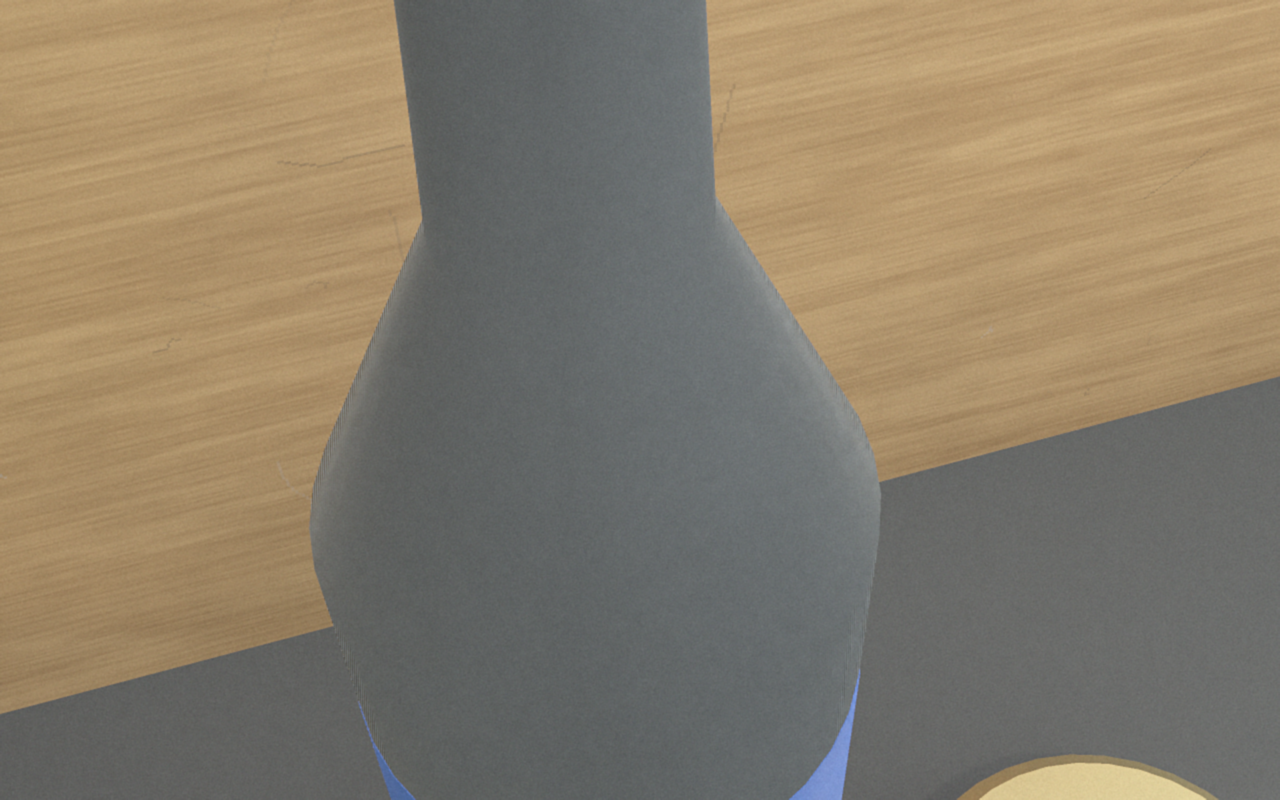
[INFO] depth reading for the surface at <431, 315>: 17.9 centimeters
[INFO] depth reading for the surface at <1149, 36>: 34.8 centimeters
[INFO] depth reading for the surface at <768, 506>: 19.1 centimeters
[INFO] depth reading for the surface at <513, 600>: 18.8 centimeters
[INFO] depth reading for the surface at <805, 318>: 38.6 centimeters
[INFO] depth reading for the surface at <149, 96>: 28.7 centimeters
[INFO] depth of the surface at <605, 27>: 14.4 centimeters
